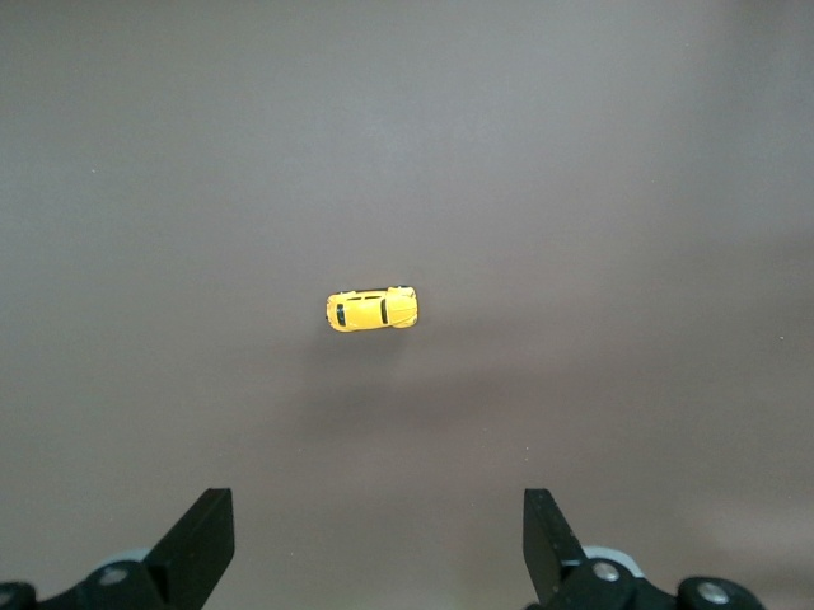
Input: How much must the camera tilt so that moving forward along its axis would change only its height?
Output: roughly 11 degrees
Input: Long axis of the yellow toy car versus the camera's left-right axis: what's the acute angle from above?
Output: roughly 4 degrees
